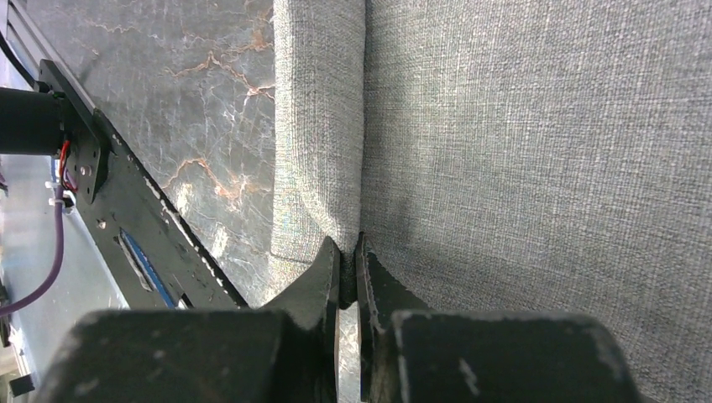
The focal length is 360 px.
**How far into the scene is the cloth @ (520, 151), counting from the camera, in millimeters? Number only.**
119

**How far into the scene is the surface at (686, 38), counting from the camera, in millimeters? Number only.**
94

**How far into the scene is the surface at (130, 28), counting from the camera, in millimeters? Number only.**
289

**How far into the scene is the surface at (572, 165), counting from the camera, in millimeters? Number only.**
111

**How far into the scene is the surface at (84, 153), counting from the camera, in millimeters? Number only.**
341

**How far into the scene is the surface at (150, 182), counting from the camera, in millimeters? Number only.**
286

